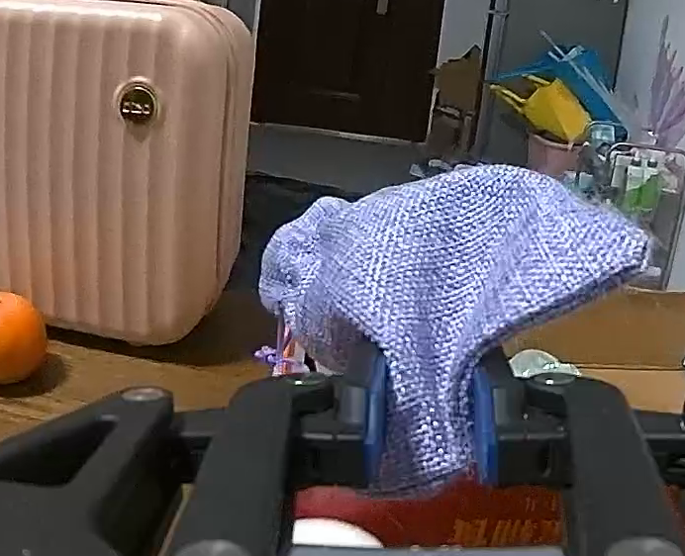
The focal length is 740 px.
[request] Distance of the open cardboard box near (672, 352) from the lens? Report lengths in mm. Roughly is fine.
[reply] approx. 557mm
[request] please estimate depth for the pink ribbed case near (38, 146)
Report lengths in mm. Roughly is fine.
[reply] approx. 460mm
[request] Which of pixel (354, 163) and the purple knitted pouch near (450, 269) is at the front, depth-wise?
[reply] the purple knitted pouch near (450, 269)
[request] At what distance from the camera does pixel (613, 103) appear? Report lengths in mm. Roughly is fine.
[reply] approx. 2275mm
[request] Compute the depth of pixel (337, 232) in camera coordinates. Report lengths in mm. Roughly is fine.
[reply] approx. 168mm
